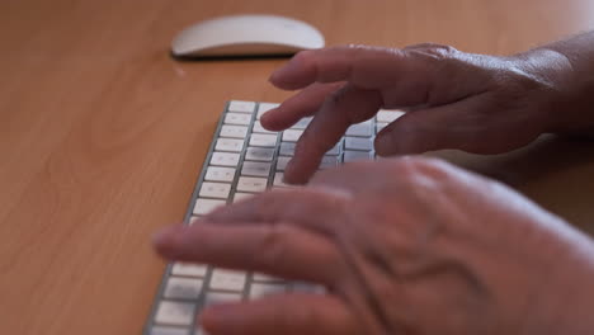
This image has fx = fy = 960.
Which is bigger, the white key at (x=175, y=314) or the computer mouse at (x=246, y=37)? Tell me briefly. The computer mouse is the bigger object.
What's the camera's distance to the computer mouse at (x=246, y=37)? (Unit: inches) Tell me briefly. Its depth is about 26.3 in.
Can you measure the computer mouse at (x=246, y=37) to the white key at (x=175, y=314)? (Unit: inches) Tell me briefly. 10.6 in or so.
